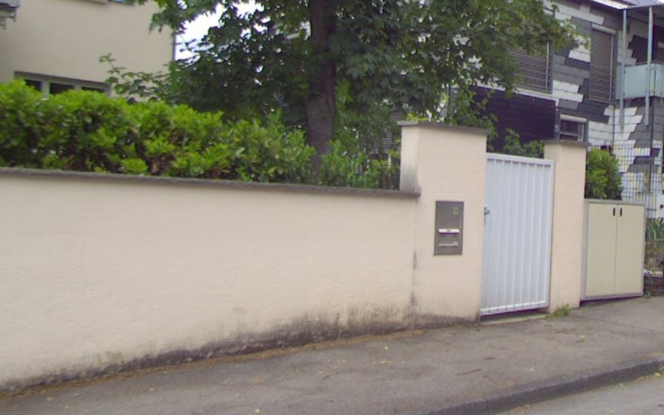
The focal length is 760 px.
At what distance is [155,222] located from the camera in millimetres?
5994

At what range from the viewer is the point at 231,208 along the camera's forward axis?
6.28 metres

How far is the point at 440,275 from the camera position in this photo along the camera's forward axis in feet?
24.5

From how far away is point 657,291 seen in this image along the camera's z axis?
9.23 m

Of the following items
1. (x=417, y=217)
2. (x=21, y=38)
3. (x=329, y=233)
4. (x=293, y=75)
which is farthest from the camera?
(x=21, y=38)

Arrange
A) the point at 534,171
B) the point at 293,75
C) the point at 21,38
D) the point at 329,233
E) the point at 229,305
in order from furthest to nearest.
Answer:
1. the point at 21,38
2. the point at 293,75
3. the point at 534,171
4. the point at 329,233
5. the point at 229,305

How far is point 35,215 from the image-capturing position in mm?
5548

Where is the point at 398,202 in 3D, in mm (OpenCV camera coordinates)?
(633, -39, 7145)

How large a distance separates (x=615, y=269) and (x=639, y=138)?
1403 centimetres

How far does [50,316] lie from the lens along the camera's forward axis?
222 inches

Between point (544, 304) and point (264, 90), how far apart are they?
3930 mm

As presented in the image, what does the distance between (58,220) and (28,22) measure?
9.76m

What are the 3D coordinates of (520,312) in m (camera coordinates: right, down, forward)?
(2.10, 1.12, 8.34)

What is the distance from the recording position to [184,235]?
20.1ft

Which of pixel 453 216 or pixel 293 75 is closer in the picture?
pixel 453 216

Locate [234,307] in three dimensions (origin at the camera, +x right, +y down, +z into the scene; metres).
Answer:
(-0.75, 0.77, 6.35)

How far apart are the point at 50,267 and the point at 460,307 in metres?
3.80

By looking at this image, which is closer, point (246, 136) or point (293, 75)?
point (246, 136)

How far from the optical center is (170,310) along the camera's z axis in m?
6.07

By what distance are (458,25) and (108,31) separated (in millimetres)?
8289

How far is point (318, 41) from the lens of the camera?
8648 millimetres

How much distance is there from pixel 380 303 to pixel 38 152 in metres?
3.22

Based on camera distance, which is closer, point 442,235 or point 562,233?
point 442,235
